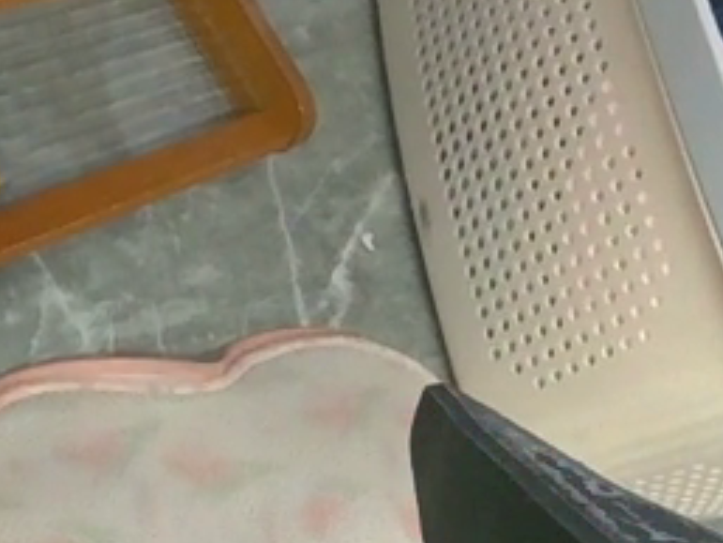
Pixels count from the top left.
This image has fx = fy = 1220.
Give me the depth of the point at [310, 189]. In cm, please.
60.9 centimeters

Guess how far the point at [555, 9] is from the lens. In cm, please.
56.2 centimeters

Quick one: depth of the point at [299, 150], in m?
0.616 meters

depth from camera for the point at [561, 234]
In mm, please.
551 millimeters

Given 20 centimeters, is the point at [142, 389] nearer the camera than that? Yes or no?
no

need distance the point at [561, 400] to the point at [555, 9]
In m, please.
0.172 meters

